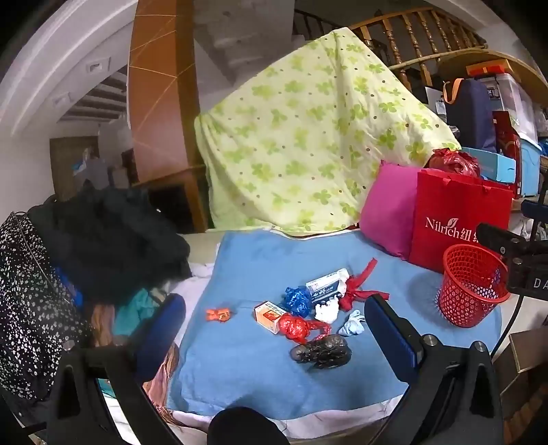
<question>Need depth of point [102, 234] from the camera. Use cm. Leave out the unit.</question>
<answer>61.6</answer>
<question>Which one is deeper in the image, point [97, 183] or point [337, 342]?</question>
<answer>point [97, 183]</answer>
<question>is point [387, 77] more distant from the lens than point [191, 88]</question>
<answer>No</answer>
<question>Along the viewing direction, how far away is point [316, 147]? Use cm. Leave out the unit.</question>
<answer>117.9</answer>
